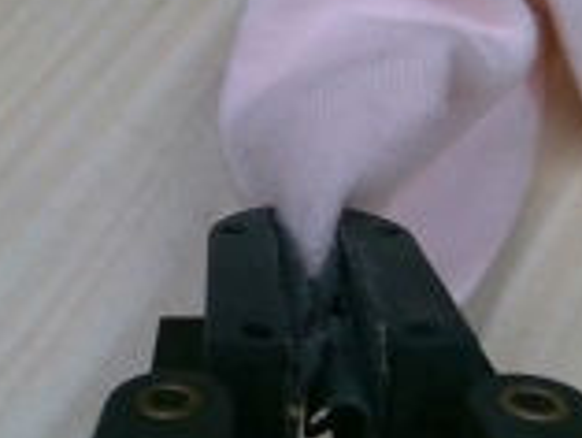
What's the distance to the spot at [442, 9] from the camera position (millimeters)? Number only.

126

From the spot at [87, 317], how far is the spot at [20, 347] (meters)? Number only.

0.013

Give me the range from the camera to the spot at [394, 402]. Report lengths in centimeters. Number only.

7.9

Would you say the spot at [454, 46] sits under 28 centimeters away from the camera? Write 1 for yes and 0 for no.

1

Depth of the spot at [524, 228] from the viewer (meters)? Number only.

0.152

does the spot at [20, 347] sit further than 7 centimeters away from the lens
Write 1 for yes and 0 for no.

1

